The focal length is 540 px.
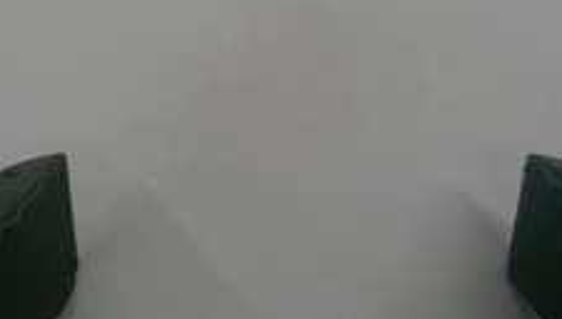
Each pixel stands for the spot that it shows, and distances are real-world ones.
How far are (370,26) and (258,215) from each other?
0.054 m

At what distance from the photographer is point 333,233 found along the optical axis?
0.354 ft

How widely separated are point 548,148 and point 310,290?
0.059 metres

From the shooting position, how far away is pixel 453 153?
0.377ft

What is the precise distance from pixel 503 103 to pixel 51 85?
0.327ft

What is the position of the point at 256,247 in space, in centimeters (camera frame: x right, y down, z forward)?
(-0.5, 1.7, 10.7)

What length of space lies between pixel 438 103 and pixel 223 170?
49mm

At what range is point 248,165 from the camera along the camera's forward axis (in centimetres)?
11.3

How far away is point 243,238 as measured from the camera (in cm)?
10.8

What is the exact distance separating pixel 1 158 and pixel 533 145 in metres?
0.112

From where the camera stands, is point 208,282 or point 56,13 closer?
point 208,282

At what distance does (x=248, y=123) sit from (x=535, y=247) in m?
0.059

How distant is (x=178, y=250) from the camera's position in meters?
0.106

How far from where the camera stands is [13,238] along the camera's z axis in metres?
0.070

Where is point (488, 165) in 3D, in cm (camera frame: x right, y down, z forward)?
(4.2, 0.1, 11.4)

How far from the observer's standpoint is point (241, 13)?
129 mm

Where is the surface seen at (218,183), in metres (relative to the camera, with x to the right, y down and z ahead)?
(-0.013, 0.005, 0.112)

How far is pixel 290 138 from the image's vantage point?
0.115 metres

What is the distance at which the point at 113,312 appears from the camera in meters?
0.101
